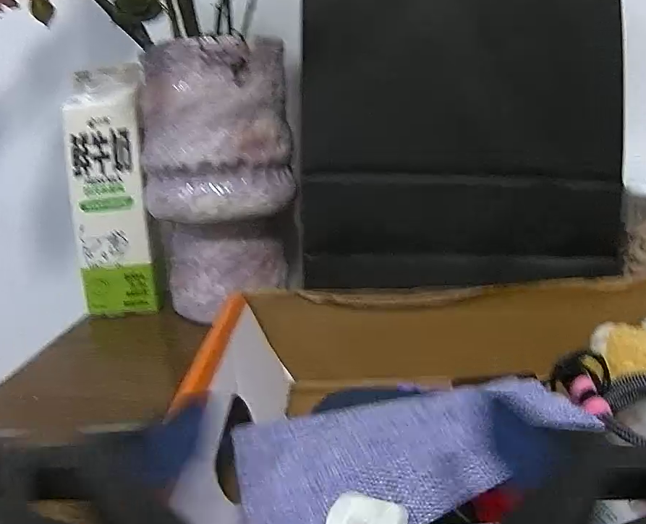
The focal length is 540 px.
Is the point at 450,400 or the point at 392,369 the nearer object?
the point at 450,400

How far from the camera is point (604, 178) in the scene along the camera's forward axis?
15.03 inches

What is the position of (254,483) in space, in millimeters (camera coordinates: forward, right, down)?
(211, -29, 92)

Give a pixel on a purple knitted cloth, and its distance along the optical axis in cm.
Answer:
(408, 447), 20.9 cm

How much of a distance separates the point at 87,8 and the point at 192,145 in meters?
0.279

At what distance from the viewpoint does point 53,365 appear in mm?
401

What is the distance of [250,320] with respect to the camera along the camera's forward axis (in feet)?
1.062

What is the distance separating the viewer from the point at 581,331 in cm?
33.1

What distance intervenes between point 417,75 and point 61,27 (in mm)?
424

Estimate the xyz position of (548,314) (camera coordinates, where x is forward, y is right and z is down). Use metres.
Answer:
(0.328, 0.146, 0.034)

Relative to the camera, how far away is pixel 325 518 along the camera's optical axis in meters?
0.176

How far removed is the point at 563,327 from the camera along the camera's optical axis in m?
0.330

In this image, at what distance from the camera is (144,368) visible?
0.395 metres

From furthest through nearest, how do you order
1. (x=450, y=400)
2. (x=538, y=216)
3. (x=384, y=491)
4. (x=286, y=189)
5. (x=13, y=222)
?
(x=13, y=222) → (x=286, y=189) → (x=538, y=216) → (x=450, y=400) → (x=384, y=491)

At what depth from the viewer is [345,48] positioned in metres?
0.396

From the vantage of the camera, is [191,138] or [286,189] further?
[286,189]

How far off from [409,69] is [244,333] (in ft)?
0.777
